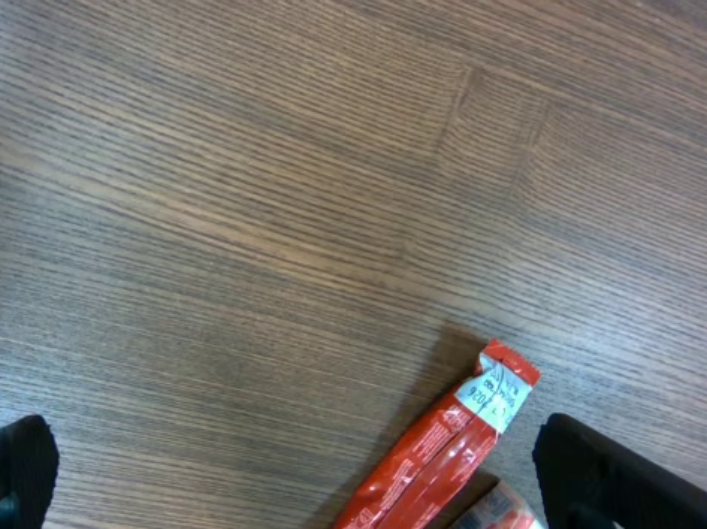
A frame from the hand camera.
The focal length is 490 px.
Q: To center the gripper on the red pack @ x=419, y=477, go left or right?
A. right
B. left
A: A
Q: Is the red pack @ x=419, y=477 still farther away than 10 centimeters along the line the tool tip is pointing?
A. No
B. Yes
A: A
